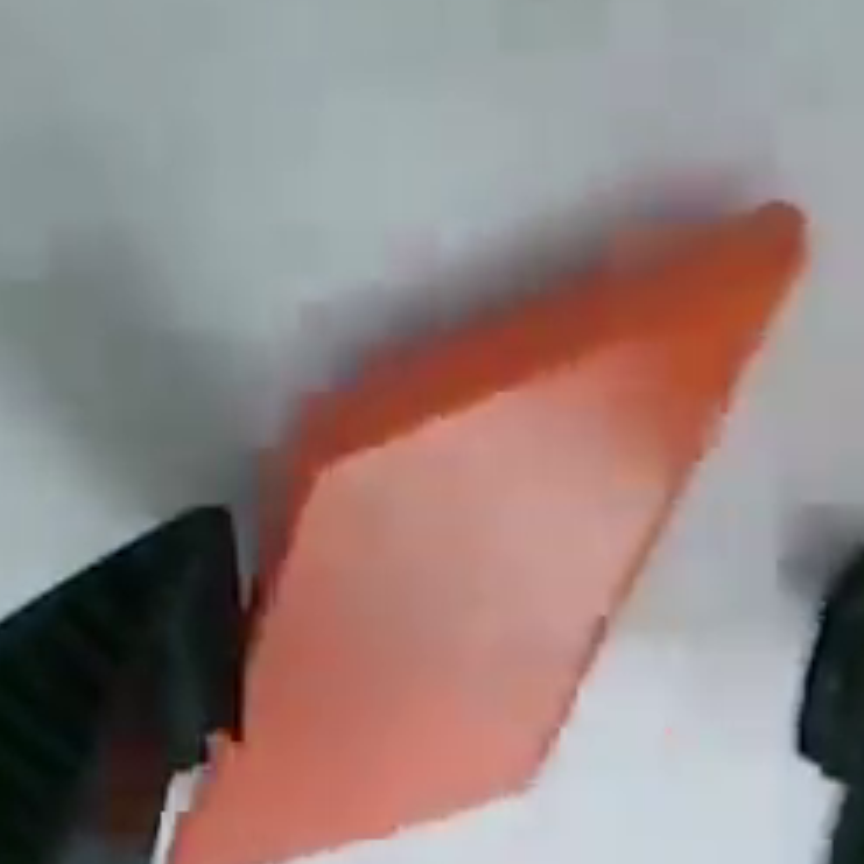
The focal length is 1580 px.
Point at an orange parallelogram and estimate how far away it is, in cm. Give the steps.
Position in the image: (501, 550)
Opposite edges: (283, 446), (609, 616)
Size in pixels = √((609 - 283)² + (616 - 446)²) = 368 px
Physical size ≈ 3.0 cm
Depth = focal length × physical size / size in pixels = 1580 × 3.0 / 368 = 12.9 cm
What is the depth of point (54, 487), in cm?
13.2
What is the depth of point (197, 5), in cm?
11.0
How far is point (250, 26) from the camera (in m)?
0.110
